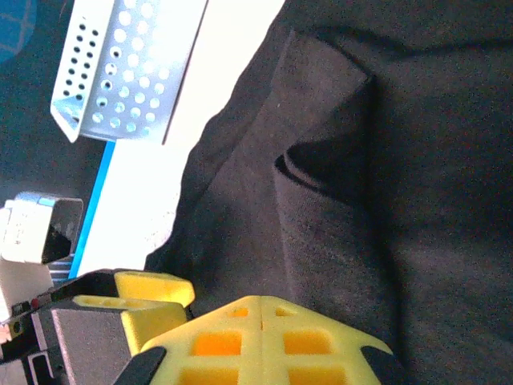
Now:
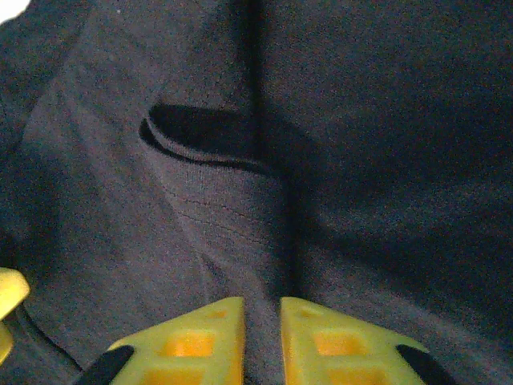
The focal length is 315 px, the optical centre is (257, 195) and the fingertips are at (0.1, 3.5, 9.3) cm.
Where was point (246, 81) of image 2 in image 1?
[361, 147]
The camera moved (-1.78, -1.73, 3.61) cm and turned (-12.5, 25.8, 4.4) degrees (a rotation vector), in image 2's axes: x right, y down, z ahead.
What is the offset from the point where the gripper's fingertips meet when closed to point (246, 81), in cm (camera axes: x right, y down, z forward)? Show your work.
Match in image 1: (361, 147)
Lens distortion: small
Corrected for the turn = (361, 147) rotated by (12.5, -25.8, -4.4) degrees = (210, 73)
Shift in x = 210 - 246 = -36 px
Pixels from centre = 210 - 257 = -47 px
Depth = (focal length * move right - pixels from centre * move ahead) / shift = (315 * (-1.78) - (-47) * 3.61) / (-36) = (-560.7 - (-169.67)) / (-36) = -391.03 / (-36) = 10.9 cm
Right of the camera = (x - centre x) * depth / focal length = (246 - 257) * 10.9 / 315 = -0.4 cm
Down from the camera = (y - centre y) * depth / focal length = (81 - 195) * 10.9 / 315 = -3.9 cm
From the fingertips = (right, down, depth) - fingertips = (-0.4, -3.9, 10.9) - (0.1, 3.5, 9.3) = (-0.5, -7.4, 1.6) cm
Between the fingers? no
